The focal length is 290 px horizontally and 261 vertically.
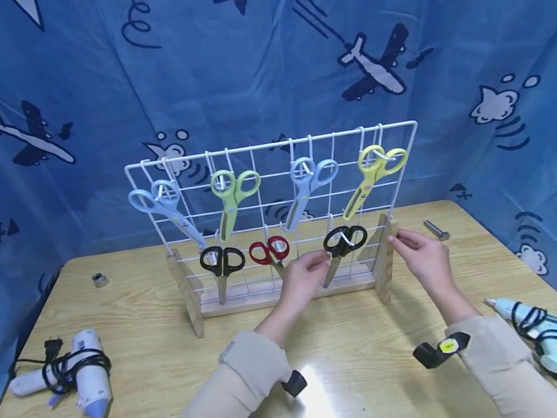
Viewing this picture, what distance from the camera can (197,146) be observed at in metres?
0.550

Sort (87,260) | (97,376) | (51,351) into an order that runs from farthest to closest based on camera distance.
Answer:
(87,260), (51,351), (97,376)

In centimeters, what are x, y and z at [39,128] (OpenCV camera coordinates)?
(-41.0, -15.3, 47.5)

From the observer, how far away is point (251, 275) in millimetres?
647

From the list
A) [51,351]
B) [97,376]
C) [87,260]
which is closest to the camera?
[97,376]

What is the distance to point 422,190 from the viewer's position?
74.1cm

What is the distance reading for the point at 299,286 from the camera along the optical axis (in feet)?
1.394

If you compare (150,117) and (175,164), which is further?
(175,164)

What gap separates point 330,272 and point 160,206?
32.4cm

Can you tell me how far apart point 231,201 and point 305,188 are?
0.096 meters

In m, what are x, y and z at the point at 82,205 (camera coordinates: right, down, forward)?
(-0.411, -0.009, 0.586)

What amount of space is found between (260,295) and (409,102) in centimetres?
49.5

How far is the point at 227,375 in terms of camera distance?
35.3 centimetres

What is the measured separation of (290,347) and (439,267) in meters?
0.285

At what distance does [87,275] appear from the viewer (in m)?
0.651

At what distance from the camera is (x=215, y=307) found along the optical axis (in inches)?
21.64

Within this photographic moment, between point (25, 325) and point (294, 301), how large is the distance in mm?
543

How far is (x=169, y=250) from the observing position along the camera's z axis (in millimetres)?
438

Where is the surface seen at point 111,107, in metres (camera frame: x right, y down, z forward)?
(-0.270, -0.182, 0.457)

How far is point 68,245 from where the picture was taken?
65.3cm

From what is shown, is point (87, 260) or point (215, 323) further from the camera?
point (87, 260)

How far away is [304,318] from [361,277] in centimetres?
14.0
